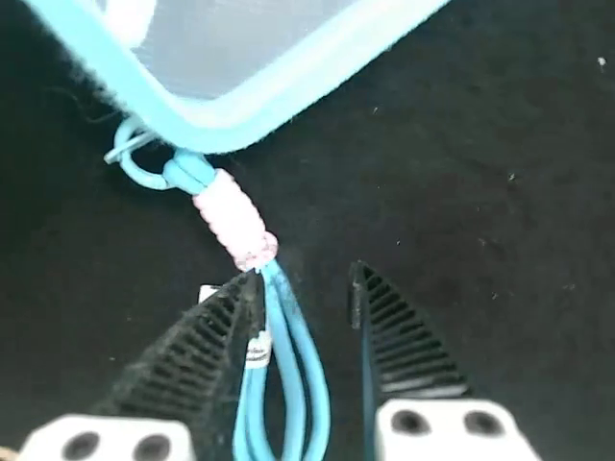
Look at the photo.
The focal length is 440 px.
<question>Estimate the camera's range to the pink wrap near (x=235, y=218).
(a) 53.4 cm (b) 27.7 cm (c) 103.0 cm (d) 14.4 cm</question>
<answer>d</answer>
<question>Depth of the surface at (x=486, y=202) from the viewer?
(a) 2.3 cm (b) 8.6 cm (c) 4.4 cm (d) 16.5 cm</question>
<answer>d</answer>
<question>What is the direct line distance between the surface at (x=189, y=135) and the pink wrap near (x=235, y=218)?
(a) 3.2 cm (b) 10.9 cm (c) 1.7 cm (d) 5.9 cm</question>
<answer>a</answer>
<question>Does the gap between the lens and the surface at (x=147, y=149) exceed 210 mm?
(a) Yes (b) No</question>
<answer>b</answer>
